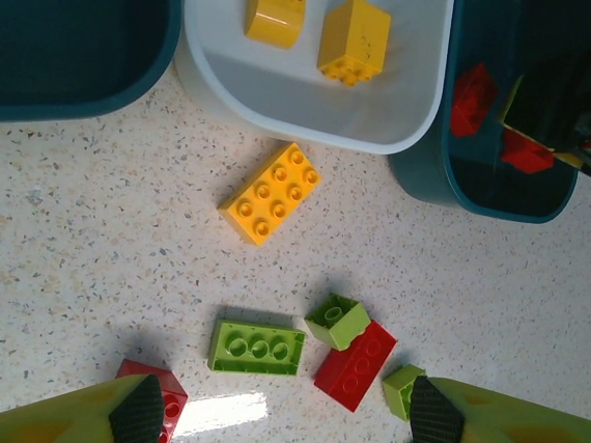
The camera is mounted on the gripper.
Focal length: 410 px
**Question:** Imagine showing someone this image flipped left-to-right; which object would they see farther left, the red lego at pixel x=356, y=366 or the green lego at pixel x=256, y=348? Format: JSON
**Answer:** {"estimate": "the red lego"}

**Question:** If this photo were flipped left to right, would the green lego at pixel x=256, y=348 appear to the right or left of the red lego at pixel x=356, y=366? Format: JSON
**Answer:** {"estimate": "right"}

